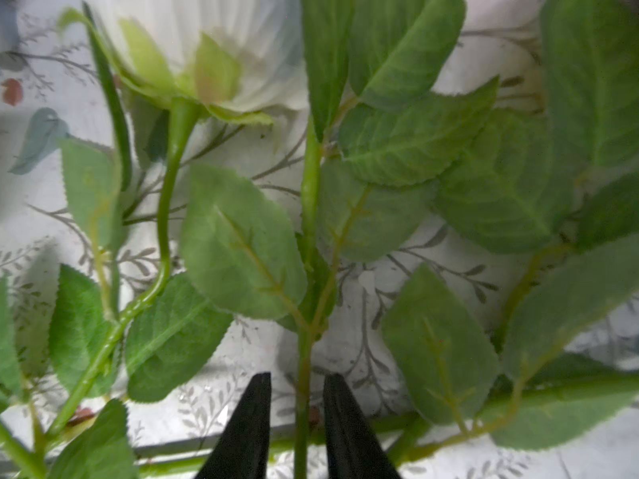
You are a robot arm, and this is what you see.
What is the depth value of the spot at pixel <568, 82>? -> Maybe 7.9 centimeters.
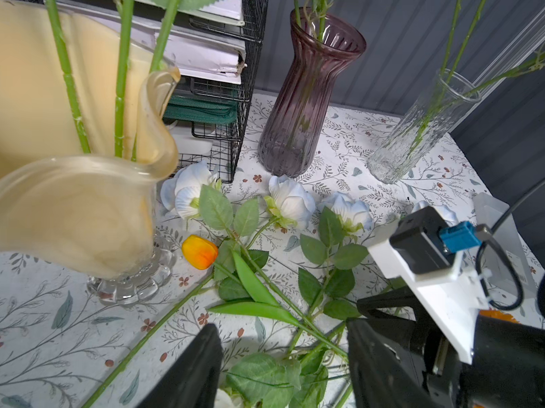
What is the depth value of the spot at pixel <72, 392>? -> Maybe 22.2 centimeters.
